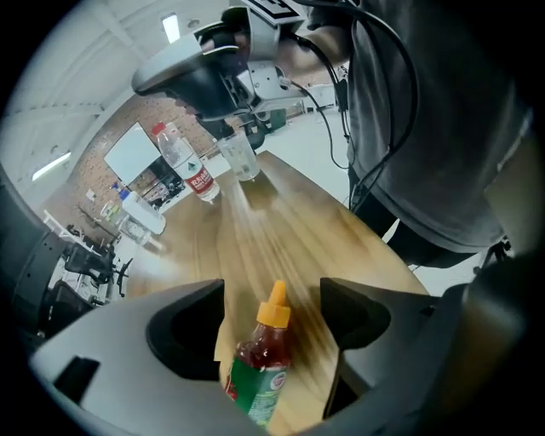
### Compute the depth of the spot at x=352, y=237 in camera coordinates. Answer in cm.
Depth: 17.6 centimeters.

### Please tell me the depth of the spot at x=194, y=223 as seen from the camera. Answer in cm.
It's roughly 32.9 centimeters from the lens.

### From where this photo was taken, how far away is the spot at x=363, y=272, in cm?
Around 14.2 centimeters.

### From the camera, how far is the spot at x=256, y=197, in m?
I'd say 0.304 meters.

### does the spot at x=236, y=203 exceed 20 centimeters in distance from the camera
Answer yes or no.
yes

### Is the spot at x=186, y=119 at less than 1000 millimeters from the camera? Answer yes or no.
no

